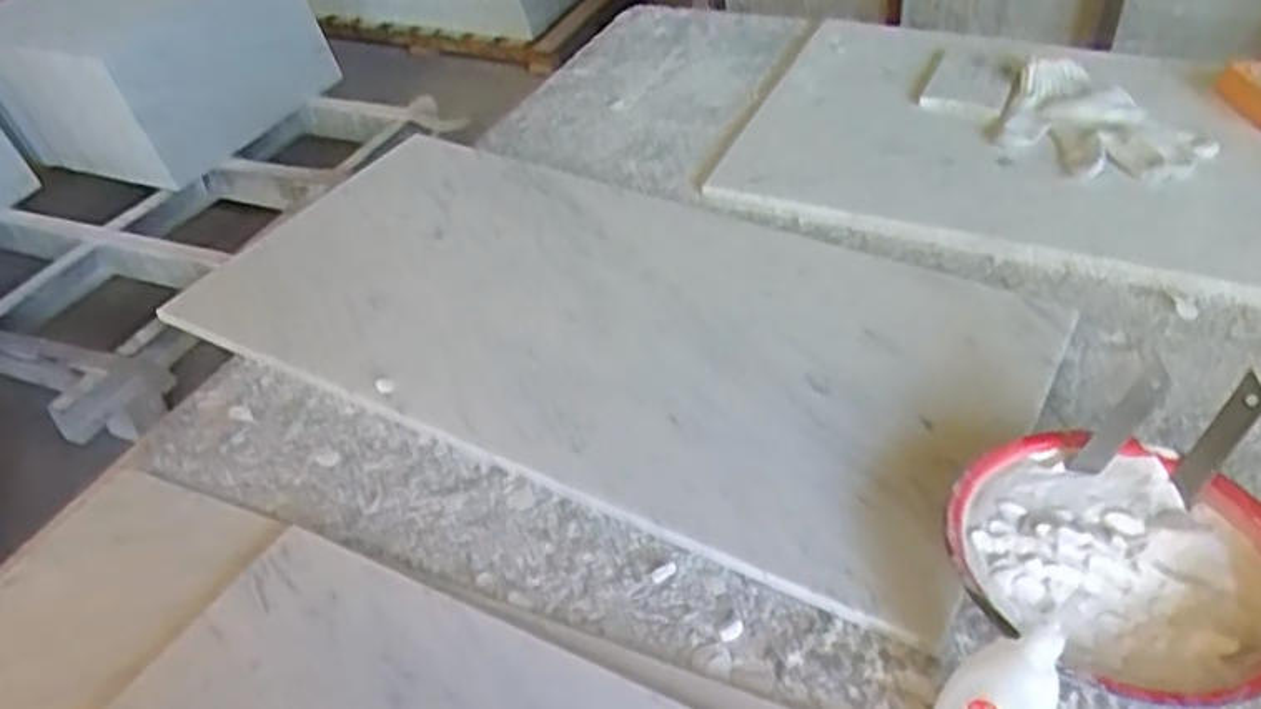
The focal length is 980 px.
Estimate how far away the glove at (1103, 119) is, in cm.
87.1
